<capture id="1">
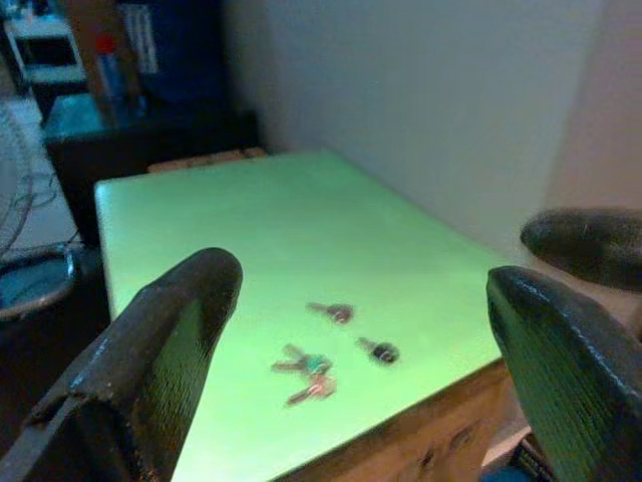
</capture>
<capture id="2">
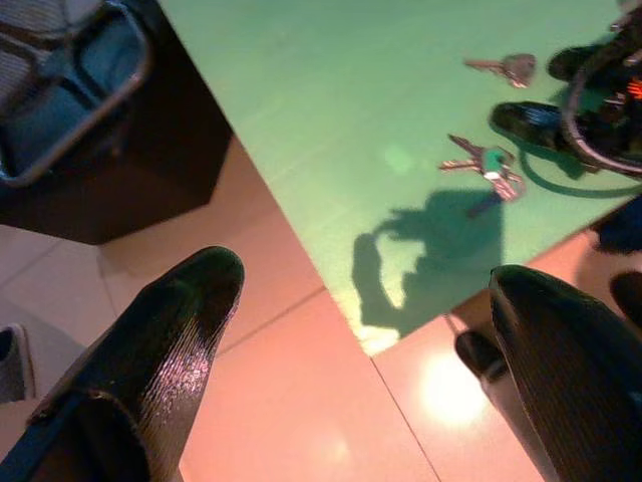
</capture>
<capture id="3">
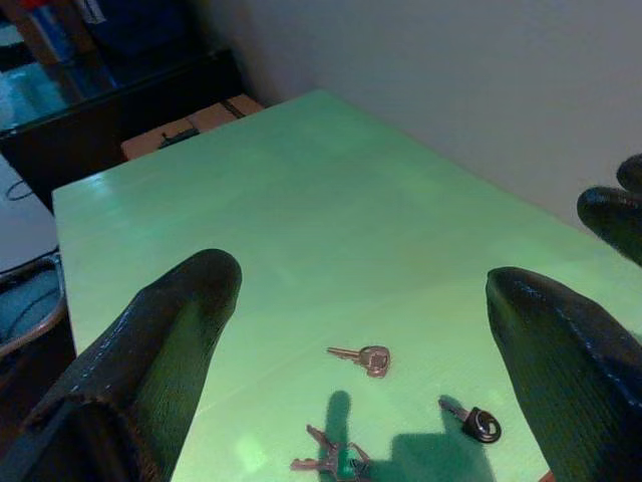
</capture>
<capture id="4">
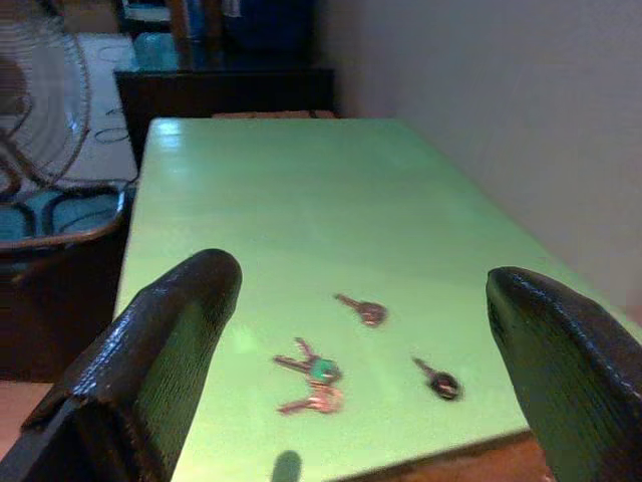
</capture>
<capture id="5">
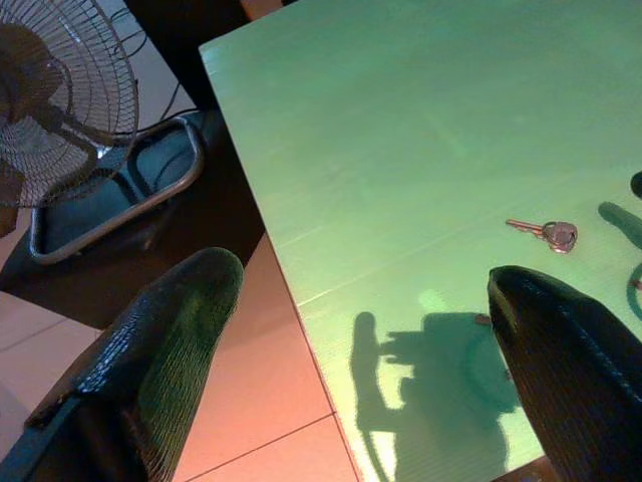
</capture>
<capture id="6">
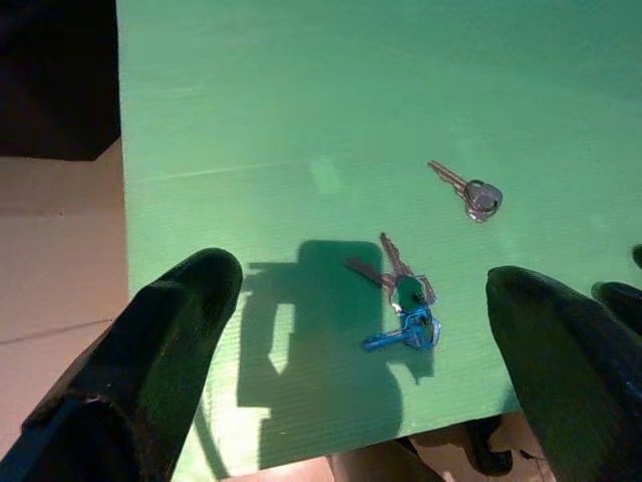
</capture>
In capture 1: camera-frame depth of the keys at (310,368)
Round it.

39 centimetres

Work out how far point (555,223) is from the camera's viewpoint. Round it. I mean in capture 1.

18 centimetres

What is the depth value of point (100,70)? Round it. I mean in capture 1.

121 centimetres

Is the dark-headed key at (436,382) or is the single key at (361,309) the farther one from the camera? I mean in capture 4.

The single key

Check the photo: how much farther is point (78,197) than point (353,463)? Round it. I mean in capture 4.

64 centimetres

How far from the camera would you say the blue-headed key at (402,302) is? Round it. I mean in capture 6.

24 centimetres

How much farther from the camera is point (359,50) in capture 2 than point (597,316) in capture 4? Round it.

29 centimetres

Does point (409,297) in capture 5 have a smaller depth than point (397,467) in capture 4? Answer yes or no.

No

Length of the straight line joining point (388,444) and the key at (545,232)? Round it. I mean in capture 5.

20 centimetres

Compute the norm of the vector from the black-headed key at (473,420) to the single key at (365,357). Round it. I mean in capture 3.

9 centimetres

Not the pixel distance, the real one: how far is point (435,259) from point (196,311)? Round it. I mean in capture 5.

28 centimetres

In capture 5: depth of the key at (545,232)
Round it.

32 centimetres

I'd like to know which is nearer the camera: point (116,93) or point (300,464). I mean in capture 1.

Point (300,464)

